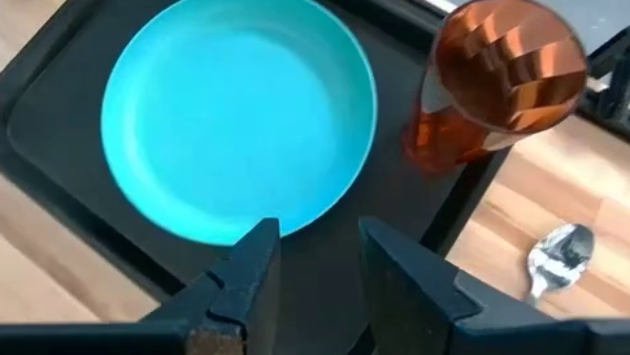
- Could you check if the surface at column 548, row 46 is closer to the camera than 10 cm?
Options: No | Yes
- No
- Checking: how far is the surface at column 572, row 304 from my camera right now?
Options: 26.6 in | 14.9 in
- 14.9 in
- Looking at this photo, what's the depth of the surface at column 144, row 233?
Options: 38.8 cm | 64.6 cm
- 38.8 cm
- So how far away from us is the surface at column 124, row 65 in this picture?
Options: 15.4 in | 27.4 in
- 15.4 in
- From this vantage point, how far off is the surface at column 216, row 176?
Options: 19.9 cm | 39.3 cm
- 39.3 cm
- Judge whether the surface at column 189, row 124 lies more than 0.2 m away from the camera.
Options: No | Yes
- Yes
